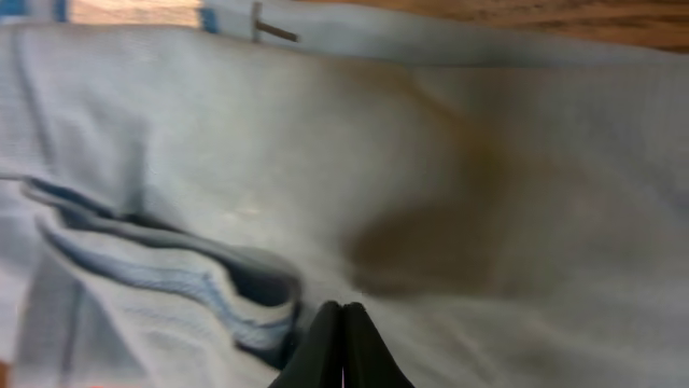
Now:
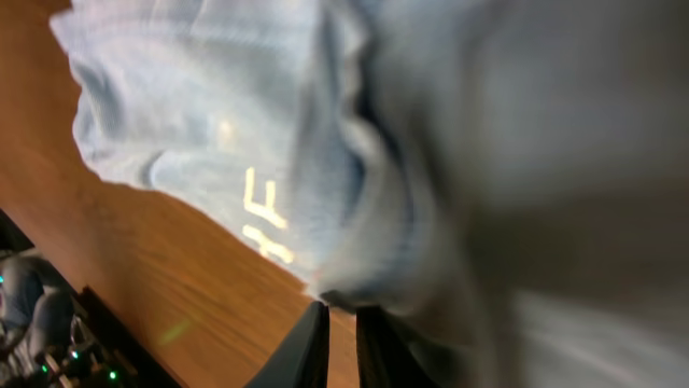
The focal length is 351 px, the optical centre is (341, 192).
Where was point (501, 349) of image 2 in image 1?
out of view
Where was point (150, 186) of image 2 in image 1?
out of view
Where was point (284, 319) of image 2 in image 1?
out of view
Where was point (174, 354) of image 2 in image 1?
out of view
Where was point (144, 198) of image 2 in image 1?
out of view
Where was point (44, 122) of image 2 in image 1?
out of view
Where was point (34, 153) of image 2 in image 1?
out of view
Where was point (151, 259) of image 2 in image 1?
out of view
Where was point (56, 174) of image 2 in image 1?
out of view
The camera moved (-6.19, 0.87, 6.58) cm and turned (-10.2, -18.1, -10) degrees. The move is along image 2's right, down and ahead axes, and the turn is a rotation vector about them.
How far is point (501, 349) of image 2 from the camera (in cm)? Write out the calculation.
In image 1: out of view, so can't triangulate
Estimated depth ~ 11.2 cm
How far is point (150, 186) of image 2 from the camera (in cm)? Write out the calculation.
In image 1: out of view, so can't triangulate
Estimated depth ~ 21.9 cm
